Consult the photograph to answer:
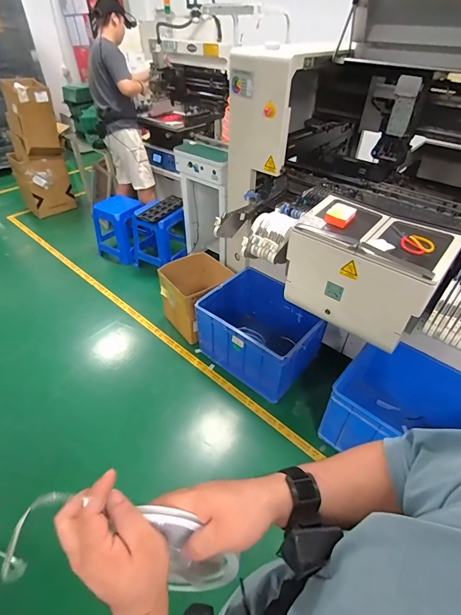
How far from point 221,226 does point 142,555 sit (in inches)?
54.64

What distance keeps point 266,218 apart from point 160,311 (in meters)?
1.275

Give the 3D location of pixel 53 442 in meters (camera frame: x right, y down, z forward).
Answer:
(-0.884, 0.675, 1.624)

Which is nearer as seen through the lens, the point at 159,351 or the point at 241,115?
the point at 241,115

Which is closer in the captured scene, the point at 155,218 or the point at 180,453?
the point at 180,453

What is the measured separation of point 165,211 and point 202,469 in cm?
179.9

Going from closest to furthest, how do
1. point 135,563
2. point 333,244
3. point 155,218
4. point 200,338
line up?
point 135,563
point 333,244
point 200,338
point 155,218

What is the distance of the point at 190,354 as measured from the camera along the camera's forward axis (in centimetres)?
206.4

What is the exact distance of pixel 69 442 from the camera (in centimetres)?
165.3

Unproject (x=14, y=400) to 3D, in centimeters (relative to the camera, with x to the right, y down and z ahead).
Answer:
(-110.7, 47.4, 166.9)

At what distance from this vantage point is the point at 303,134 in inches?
81.22

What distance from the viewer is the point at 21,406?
65.60 inches

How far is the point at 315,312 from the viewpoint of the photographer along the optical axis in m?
1.456

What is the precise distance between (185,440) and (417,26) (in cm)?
213.2

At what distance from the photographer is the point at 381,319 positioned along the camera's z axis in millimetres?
1222

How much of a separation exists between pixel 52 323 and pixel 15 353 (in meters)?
0.329

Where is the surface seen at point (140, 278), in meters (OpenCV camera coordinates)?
(-0.733, -0.236, 2.656)

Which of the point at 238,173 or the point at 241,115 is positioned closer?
the point at 241,115

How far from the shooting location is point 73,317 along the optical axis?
2235 millimetres

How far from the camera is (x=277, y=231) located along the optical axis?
4.474 ft

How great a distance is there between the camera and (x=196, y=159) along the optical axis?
6.770ft

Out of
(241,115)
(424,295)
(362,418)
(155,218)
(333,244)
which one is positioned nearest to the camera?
(424,295)

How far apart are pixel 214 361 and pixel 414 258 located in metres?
1.275
